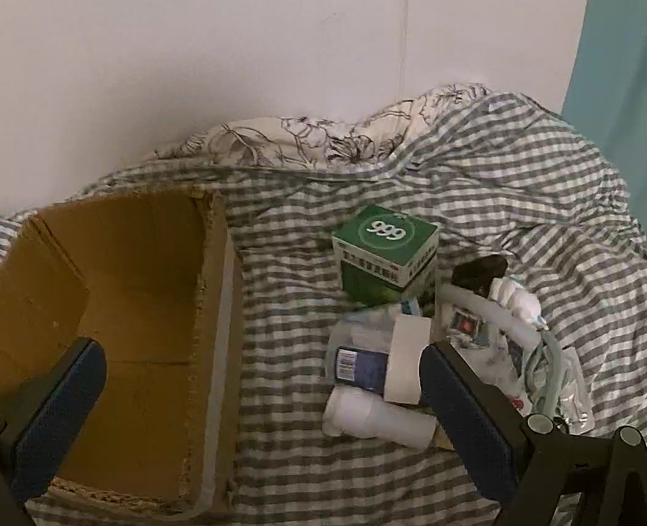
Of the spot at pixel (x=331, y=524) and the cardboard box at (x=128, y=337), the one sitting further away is the cardboard box at (x=128, y=337).
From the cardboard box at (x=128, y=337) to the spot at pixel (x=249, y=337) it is 14.7 cm.
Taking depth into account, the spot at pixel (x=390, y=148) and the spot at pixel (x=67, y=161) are 47.8 cm apart.
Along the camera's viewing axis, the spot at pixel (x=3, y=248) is 40.3 cm out.
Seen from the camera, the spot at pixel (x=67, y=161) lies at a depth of 46.8 cm.
